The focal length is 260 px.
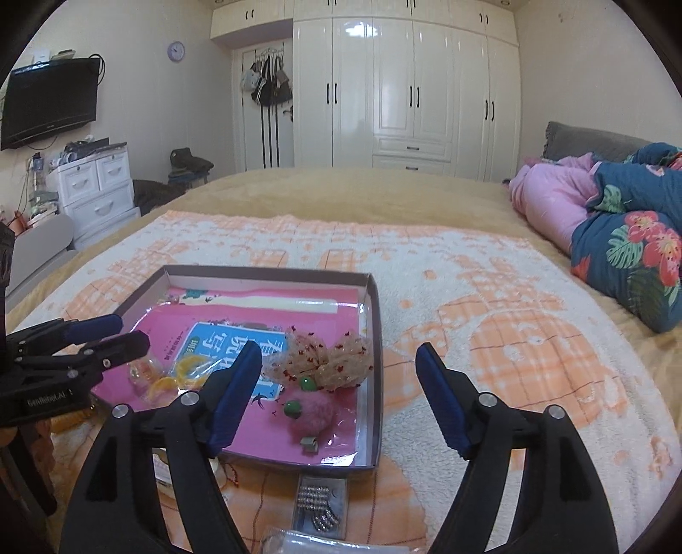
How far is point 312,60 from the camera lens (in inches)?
74.59

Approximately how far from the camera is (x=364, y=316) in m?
0.297

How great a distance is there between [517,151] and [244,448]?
10.062 ft

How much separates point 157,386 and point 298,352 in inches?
5.44

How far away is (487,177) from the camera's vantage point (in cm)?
223.6

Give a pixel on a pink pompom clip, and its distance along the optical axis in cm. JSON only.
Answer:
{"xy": [311, 411], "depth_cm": 16.4}

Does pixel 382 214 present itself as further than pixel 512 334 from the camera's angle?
Yes

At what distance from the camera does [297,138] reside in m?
2.349

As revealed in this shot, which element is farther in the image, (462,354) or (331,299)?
(331,299)

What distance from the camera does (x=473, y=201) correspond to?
883 mm

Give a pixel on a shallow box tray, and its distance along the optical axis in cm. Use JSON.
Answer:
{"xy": [377, 341], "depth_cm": 21.8}

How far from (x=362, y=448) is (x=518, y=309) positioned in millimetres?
276

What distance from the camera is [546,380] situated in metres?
0.193

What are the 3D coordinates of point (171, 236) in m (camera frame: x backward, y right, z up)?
(-0.523, -0.393, 0.103)

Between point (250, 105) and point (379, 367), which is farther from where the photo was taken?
point (250, 105)

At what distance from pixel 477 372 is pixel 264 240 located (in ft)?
1.357

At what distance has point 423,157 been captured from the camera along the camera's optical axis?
2280 millimetres

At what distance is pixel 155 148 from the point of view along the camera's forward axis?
1.636 meters

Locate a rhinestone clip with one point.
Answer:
[318, 505]

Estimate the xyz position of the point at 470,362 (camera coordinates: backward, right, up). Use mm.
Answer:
(-227, 131, -81)
